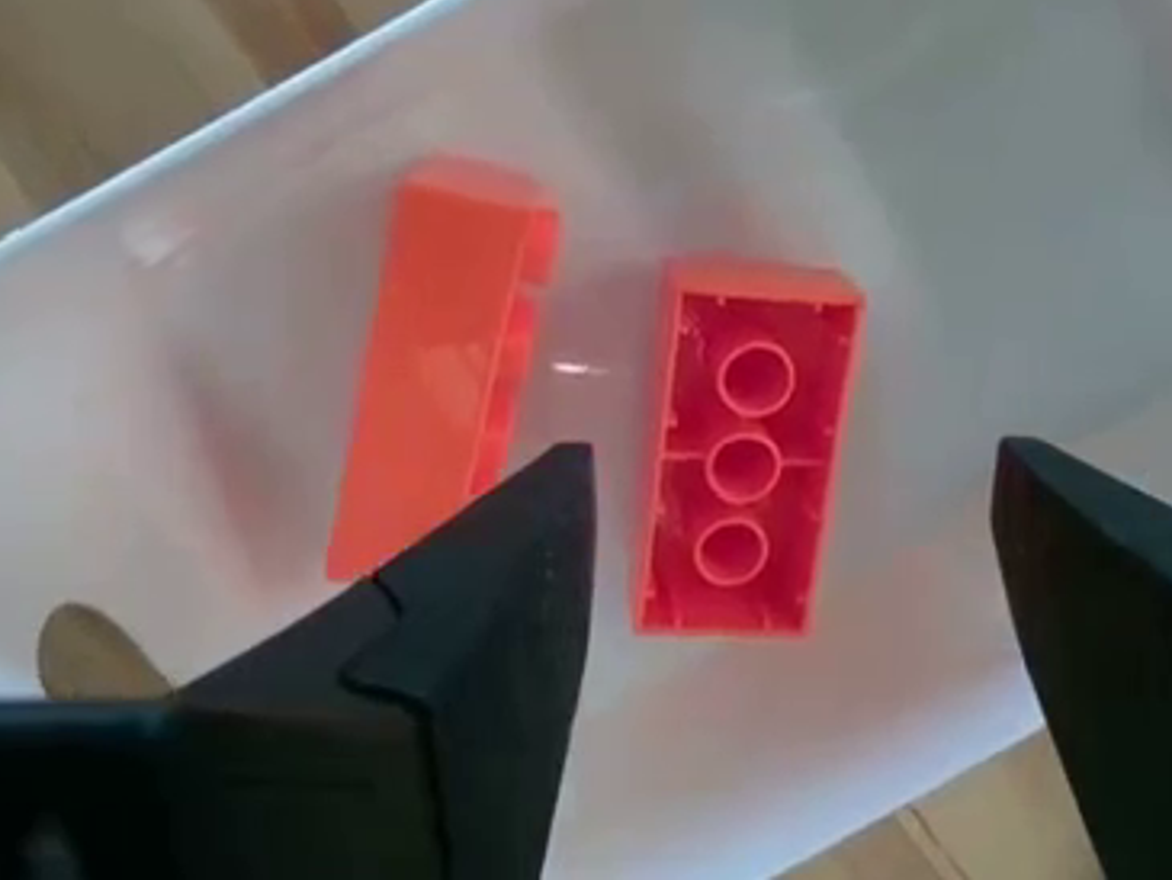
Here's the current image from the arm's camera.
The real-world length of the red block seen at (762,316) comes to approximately 6.6 centimeters.
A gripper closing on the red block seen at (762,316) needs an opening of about 3.1 centimeters.
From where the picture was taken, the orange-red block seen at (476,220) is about 15.6 centimeters away.
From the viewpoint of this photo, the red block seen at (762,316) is 17.5 centimeters away.
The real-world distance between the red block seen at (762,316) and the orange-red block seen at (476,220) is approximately 5.0 centimeters.
